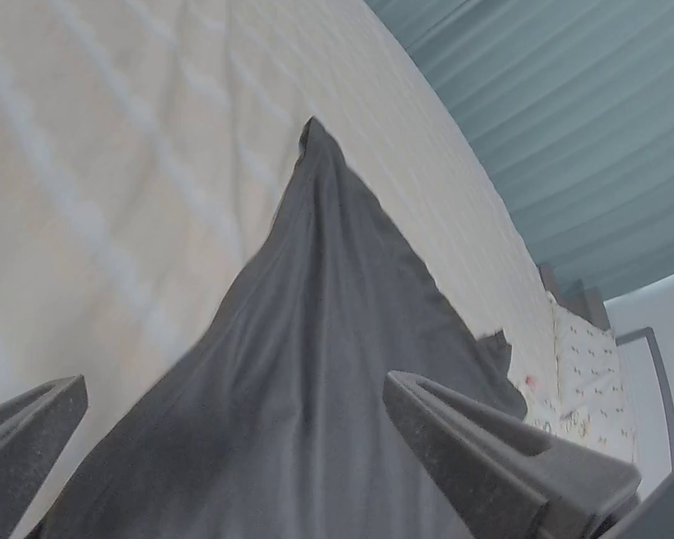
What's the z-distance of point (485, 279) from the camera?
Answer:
67.7 cm
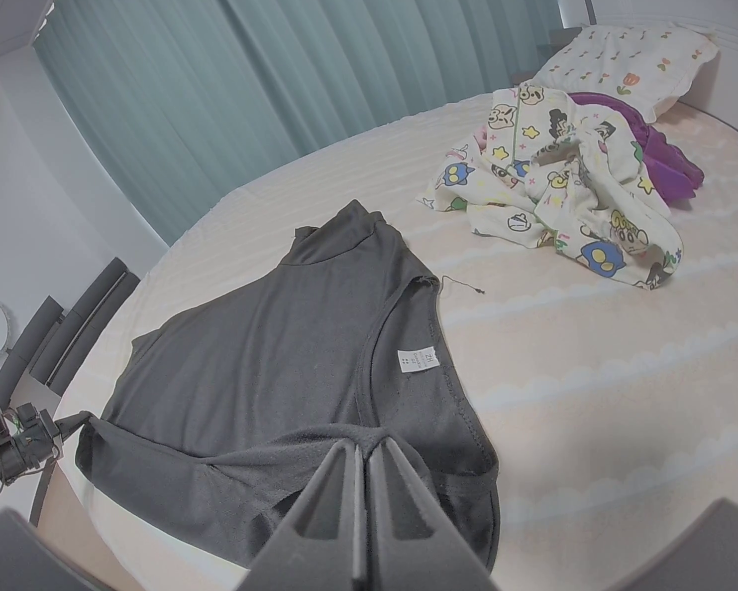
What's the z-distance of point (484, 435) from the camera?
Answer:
14.6 cm
